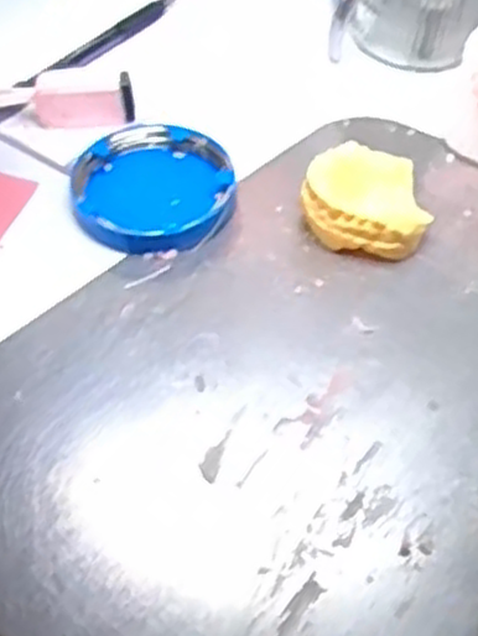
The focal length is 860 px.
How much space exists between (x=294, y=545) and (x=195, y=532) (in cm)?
3.7

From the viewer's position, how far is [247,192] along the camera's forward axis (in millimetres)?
433

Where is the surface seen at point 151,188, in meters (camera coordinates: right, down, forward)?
(-0.043, -0.064, 0.430)

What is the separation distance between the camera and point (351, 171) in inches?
16.24

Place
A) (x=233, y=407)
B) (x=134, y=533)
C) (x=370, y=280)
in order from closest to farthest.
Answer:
(x=134, y=533) < (x=233, y=407) < (x=370, y=280)

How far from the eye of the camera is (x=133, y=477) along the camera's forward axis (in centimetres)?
33.2

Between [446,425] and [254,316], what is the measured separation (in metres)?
0.096

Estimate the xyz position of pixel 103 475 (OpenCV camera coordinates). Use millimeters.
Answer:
(-52, 61, 332)

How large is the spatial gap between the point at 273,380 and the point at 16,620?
13.6 cm

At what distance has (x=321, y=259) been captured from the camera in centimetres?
40.3

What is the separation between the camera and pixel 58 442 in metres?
0.342

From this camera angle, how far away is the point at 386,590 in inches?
11.96

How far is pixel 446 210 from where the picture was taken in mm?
426

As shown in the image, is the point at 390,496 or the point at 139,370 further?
the point at 139,370

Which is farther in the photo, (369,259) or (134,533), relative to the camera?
(369,259)

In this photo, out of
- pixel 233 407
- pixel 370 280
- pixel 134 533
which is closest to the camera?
pixel 134 533

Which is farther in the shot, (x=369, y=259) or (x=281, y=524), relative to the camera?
(x=369, y=259)

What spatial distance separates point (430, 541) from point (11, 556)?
154 mm

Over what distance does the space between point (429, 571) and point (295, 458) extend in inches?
2.60

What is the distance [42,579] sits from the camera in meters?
0.308

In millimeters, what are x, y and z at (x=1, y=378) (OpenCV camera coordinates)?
(-100, 26, 363)

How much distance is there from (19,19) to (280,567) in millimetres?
519

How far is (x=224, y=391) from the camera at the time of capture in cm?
35.7
